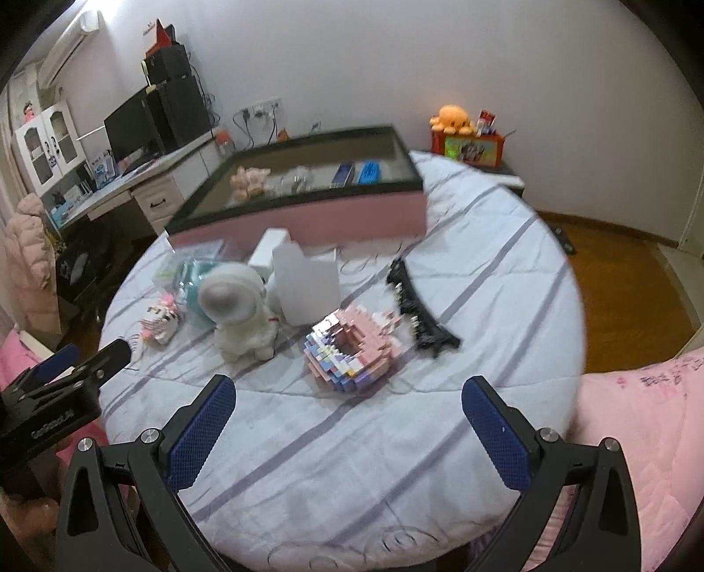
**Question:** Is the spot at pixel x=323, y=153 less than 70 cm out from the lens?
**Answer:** Yep.

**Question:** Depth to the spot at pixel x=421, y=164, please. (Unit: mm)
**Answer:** 365 mm.

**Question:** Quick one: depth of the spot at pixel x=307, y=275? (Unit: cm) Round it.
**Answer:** 18 cm.

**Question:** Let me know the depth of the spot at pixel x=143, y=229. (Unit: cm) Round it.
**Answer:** 185 cm.

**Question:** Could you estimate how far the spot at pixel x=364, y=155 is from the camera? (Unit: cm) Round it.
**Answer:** 40 cm.

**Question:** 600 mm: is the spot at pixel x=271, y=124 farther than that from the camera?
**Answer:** Yep.

